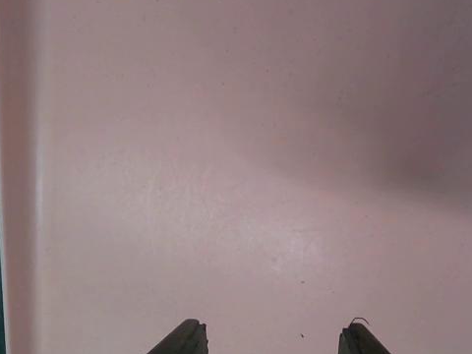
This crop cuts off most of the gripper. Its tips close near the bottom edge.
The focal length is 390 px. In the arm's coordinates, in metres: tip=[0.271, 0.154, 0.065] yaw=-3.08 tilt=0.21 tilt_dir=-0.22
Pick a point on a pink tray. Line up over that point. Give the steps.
Pink tray: at (272, 157)
Spot straight below the gripper: (305, 246)
Gap right in the image ≈ -0.012 m
Gap up in the image ≈ 0.033 m
Image right, in the arm's axes = (cos(yaw), sin(yaw)) = (cos(-3.08), sin(-3.08)) = (-0.998, -0.062)
Image up, in the arm's axes = (-sin(yaw), cos(yaw)) = (0.062, -0.998)
Move = gap right × image right + gap up × image up = -0.012 × (-0.998, -0.062) + 0.033 × (0.062, -0.998) = (0.014, -0.032) m
New position = tip + move = (0.271, 0.154) + (0.014, -0.032) = (0.285, 0.122) m
Length of the move = √(0.014² + (-0.032)²) = 0.035 m
Lined up already (within 0.02 m)? 0.035 ≥ 0.02, so no
